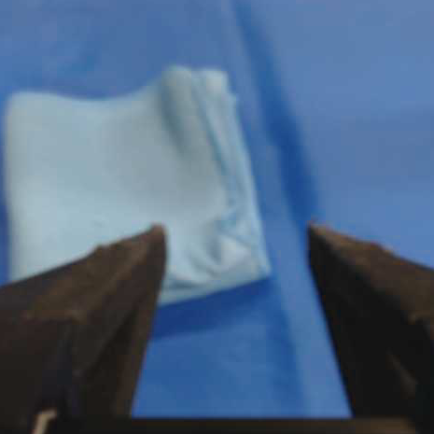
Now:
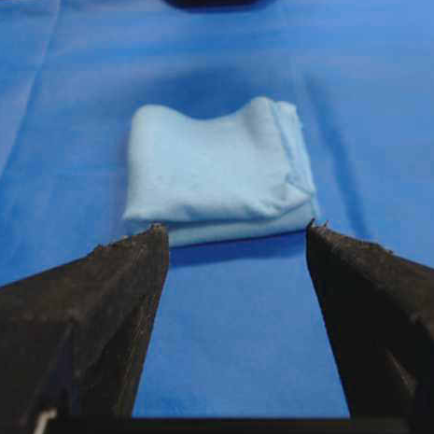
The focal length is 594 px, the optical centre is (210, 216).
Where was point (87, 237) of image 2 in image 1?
out of view
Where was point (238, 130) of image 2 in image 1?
[151, 120]
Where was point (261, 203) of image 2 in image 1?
[191, 263]
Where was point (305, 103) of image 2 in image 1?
[240, 55]
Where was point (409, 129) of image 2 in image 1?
[377, 94]
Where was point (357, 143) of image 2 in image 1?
[311, 123]
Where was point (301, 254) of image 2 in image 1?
[247, 322]
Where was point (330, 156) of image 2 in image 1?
[277, 149]
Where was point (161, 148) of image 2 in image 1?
[48, 176]
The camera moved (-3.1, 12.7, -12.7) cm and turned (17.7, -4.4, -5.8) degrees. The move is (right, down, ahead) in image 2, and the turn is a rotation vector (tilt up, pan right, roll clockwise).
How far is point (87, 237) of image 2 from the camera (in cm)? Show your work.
In image 1: out of view, so can't triangulate
Depth by eye ~ 44.0 cm
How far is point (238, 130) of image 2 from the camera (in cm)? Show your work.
In image 1: (151, 120)
Lens distortion: small
Without the rotation = (151, 120) rotated by (-17.7, 4.4, 5.8) degrees = (198, 302)
Disparity in y = 302 - 130 = 172 px
Pixels from centre = 302 - 216 = 86 px
Depth = (focal length * move down - pixels from centre * move ahead) / disparity = (594 * 12.7 - 86 * (-12.7)) / 172 = (7543.8 - (-1092.2)) / 172 = 8636 / 172 = 50.2 cm
